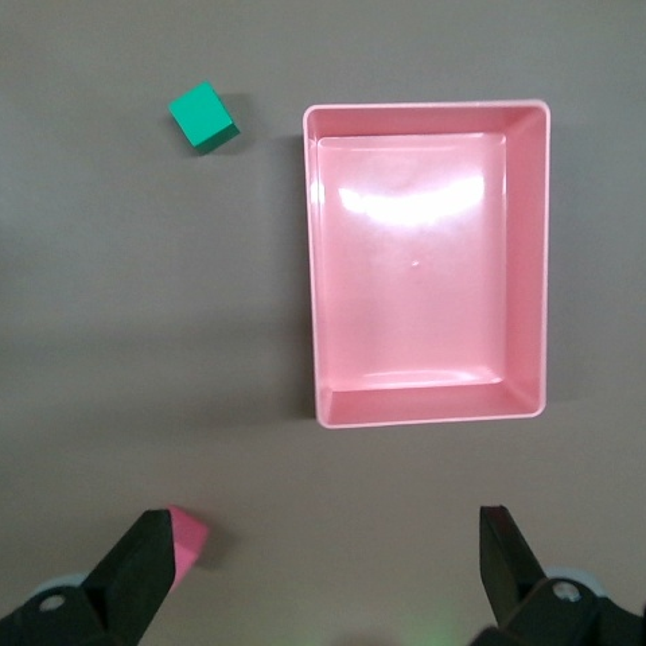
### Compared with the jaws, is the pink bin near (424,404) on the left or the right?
Right

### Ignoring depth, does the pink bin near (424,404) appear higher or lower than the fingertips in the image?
Higher

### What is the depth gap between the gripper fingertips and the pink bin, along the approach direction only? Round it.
42 cm

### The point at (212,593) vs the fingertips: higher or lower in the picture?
Lower

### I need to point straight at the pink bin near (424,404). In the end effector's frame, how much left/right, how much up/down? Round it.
9 cm right and 8 cm down

